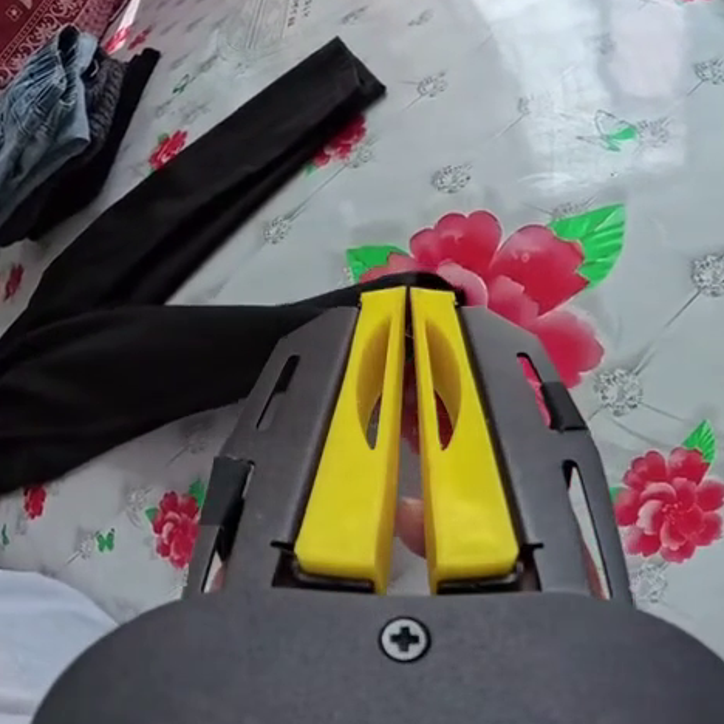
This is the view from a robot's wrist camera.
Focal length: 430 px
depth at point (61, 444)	490 mm
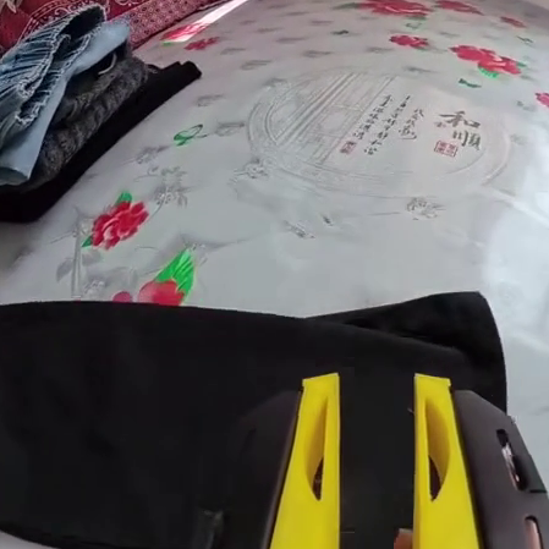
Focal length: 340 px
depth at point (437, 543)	46 mm
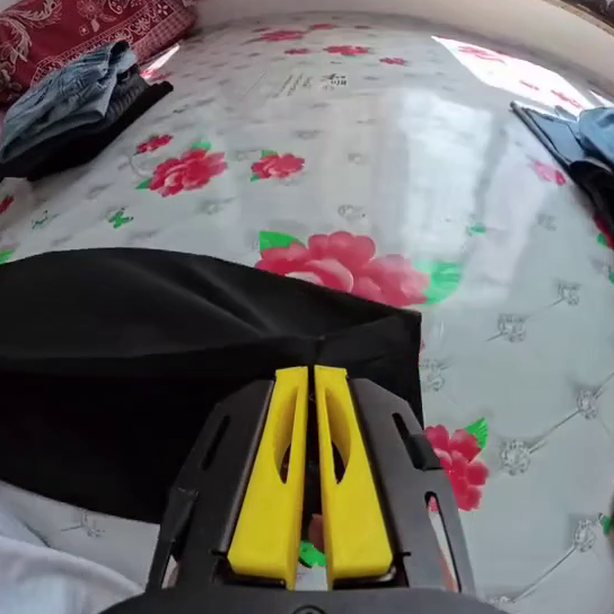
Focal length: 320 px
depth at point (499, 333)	295 mm
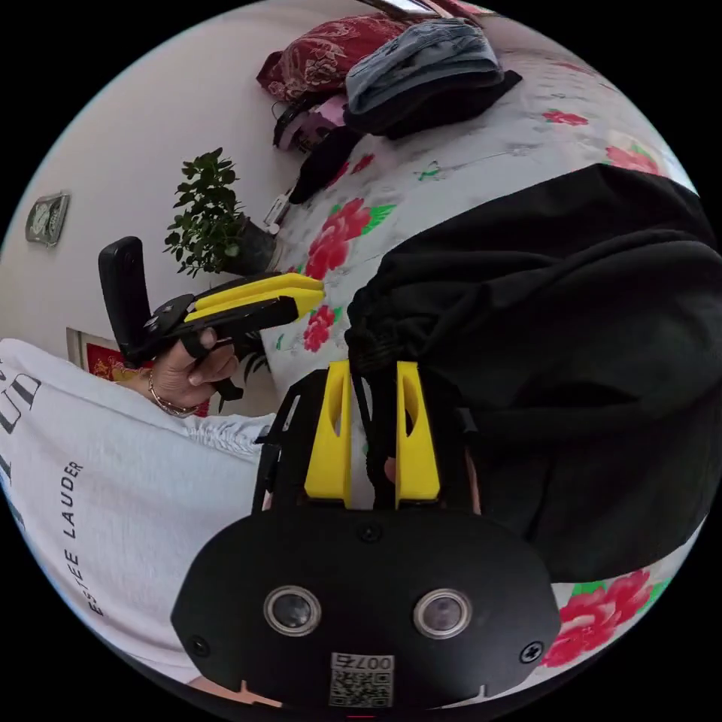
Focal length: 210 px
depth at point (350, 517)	47 mm
